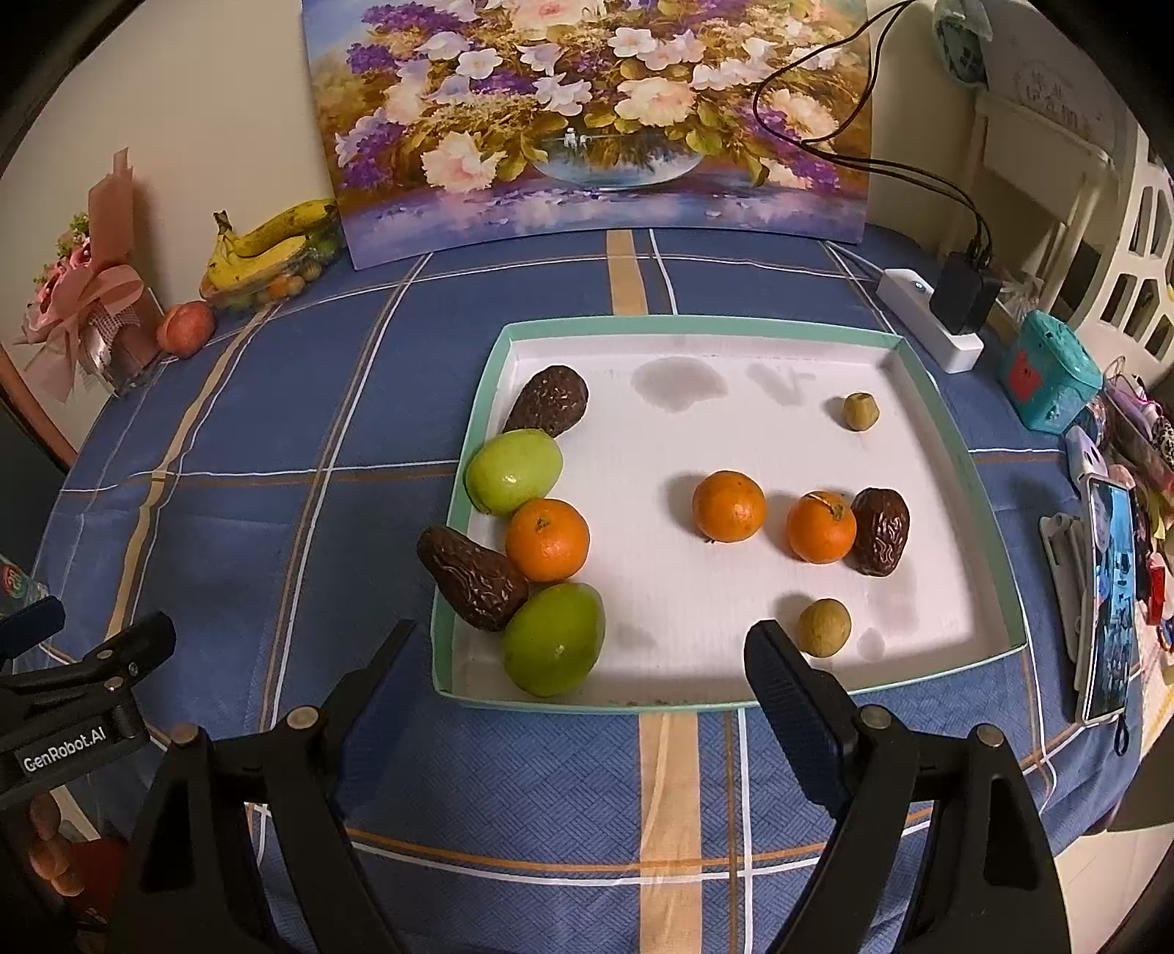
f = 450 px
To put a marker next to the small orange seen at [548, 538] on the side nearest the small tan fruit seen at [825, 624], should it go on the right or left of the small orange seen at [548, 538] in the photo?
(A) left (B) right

B

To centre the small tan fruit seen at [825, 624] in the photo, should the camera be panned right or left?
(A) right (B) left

A

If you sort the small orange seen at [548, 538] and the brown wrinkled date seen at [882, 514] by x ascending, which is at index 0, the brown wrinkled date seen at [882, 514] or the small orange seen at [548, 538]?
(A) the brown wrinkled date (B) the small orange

B

